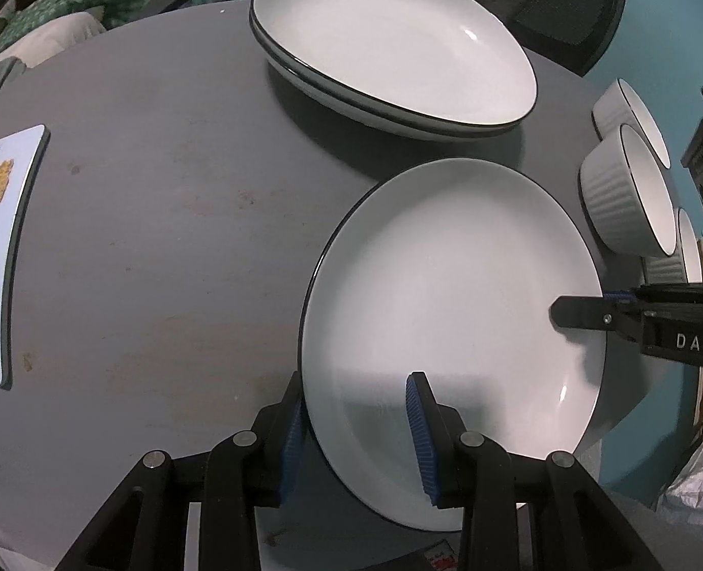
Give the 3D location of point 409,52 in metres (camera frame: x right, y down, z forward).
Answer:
(0.034, -0.145, 0.151)

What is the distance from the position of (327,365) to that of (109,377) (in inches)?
4.05

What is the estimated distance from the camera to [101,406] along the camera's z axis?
0.337 feet

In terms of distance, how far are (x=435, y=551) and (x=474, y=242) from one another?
173mm

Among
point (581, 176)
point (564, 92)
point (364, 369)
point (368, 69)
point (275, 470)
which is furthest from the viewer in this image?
point (564, 92)

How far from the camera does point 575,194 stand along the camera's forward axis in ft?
0.628

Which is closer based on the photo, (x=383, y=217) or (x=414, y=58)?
(x=383, y=217)

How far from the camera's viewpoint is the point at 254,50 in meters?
0.143

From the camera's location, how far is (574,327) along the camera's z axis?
5.46 inches

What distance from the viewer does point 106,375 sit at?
0.348 feet

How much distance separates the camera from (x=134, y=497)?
0.048 meters

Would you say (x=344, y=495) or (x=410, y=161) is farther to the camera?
(x=410, y=161)

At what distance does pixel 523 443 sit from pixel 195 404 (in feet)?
0.522

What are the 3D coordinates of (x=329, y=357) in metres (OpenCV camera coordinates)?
(-0.008, 0.026, 0.111)

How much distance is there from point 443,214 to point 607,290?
0.559ft

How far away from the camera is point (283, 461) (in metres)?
0.068

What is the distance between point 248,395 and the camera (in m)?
0.122

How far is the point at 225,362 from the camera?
0.398ft

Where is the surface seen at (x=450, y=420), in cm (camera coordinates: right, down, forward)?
(3.0, 4.0, 8.4)

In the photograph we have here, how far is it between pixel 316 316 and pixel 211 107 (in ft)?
0.409

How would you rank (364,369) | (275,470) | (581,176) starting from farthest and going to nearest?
(581,176), (364,369), (275,470)

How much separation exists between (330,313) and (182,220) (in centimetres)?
8.0

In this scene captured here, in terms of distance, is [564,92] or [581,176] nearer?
[581,176]
